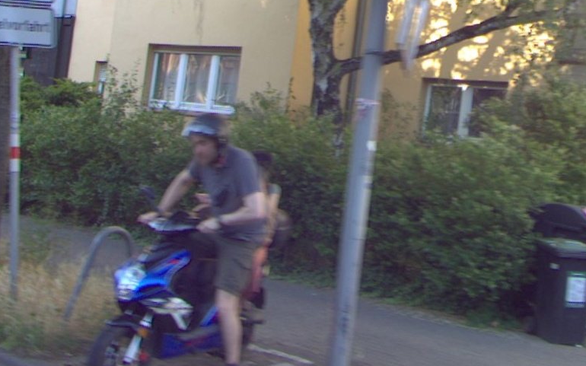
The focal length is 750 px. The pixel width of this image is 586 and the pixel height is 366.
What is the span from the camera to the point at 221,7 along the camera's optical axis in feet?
48.4

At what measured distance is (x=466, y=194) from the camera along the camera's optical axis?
27.7ft

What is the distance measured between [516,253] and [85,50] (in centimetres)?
1505

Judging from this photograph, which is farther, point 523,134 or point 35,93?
point 35,93

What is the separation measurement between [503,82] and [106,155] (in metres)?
6.97

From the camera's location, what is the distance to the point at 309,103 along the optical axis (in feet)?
46.6

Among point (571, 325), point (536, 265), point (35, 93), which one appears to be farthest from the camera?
point (35, 93)

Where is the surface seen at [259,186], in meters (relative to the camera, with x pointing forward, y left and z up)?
(4.89, 0.21, -0.02)

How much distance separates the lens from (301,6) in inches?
539

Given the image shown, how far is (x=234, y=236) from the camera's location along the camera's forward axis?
5130 millimetres

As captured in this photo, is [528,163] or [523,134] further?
[523,134]

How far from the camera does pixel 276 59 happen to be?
13874mm

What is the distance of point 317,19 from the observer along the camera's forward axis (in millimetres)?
11725

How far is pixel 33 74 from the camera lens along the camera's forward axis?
842 inches

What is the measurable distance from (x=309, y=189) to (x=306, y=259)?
62.7 inches

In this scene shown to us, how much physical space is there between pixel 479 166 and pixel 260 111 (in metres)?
6.26

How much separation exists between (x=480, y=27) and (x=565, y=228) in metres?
4.04

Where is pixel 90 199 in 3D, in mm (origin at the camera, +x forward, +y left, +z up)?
(12484, 3225, -258)

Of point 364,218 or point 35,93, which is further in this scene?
point 35,93

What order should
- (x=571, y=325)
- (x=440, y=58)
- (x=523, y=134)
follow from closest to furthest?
1. (x=571, y=325)
2. (x=523, y=134)
3. (x=440, y=58)

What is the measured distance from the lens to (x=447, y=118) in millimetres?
14367

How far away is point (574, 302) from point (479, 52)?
6850mm

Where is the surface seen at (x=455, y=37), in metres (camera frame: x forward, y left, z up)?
(11.40, -2.53, 2.16)
